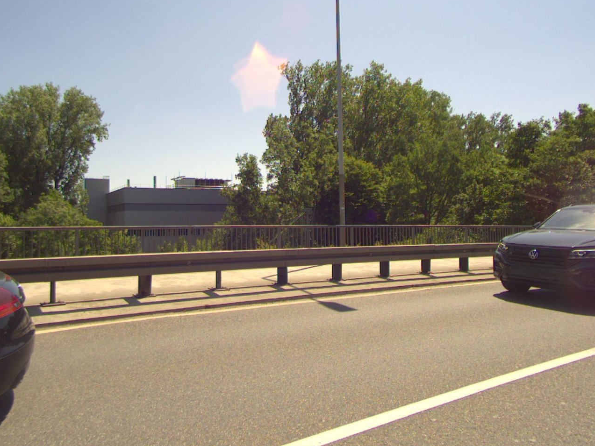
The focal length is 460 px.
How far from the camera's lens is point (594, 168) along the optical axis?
1187 inches

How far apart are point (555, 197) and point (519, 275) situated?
23.1 m

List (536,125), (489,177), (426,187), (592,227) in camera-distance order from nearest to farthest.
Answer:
1. (592,227)
2. (536,125)
3. (489,177)
4. (426,187)

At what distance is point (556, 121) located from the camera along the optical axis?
121 ft

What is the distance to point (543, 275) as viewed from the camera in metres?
8.50

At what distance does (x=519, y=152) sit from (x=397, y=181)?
44.1ft

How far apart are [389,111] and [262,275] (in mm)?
62833

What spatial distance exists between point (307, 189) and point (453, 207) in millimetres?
13598

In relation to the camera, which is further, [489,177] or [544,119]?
[489,177]

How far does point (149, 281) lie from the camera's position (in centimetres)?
814

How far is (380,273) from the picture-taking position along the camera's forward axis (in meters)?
9.95

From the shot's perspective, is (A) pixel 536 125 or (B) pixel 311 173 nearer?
(A) pixel 536 125

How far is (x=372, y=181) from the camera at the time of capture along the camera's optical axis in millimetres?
56738

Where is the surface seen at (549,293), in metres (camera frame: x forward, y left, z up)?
(8.86, -4.44, -1.20)

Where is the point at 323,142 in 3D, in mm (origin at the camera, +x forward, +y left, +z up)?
(46677, -2535, 7762)

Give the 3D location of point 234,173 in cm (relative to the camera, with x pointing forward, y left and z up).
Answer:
(4501, 631, 466)

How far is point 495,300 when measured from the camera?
8.07 m

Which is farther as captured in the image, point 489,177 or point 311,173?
point 311,173

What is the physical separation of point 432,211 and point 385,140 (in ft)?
71.7

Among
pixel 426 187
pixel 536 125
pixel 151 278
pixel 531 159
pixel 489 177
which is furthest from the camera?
pixel 426 187

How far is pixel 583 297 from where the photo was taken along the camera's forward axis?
28.4 feet

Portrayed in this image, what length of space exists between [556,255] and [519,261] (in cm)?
56

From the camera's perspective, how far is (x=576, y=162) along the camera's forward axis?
31.2 metres
